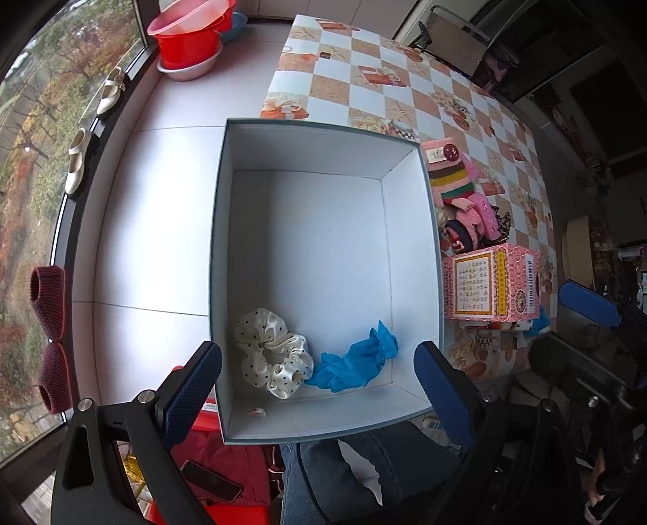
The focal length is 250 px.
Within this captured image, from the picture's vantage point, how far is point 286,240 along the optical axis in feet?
0.937

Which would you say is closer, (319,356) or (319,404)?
(319,404)

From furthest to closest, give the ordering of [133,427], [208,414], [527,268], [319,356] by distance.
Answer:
1. [208,414]
2. [319,356]
3. [527,268]
4. [133,427]

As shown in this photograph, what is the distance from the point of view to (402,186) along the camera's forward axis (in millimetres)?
275

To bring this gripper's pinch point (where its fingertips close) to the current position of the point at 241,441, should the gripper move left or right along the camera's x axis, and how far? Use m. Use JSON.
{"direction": "left", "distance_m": 0.061}

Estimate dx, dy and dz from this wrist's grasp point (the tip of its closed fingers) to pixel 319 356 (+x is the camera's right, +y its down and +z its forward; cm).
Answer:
(0.3, 6.0, 14.9)

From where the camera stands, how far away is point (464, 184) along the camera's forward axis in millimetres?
345

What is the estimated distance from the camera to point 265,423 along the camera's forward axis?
0.654 feet

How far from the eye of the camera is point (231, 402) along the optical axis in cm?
22.0

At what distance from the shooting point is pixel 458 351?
333 millimetres

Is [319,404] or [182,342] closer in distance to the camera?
[319,404]

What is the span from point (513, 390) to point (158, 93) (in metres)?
2.342

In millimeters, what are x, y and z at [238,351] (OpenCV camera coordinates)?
(-84, 81, 247)

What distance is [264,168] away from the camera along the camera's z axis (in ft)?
0.928

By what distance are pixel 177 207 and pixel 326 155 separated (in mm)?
736

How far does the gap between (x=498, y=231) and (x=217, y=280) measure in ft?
1.269

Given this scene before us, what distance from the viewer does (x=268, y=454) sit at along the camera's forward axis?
472mm

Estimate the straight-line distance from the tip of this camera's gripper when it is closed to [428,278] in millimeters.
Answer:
158

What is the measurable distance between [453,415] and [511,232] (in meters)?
0.509

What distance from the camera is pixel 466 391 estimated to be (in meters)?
0.070

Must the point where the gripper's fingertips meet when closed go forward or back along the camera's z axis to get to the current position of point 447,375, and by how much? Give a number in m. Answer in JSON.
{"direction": "back", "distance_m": 0.050}

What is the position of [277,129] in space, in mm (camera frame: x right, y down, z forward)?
(-39, -141, 207)

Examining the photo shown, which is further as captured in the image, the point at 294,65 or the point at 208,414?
the point at 208,414

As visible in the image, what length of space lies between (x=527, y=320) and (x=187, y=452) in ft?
2.315

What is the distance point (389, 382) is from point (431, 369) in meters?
0.234

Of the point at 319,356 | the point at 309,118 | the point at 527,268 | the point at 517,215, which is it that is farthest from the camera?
the point at 517,215

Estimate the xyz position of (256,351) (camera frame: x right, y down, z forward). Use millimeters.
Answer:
(-61, 77, 236)
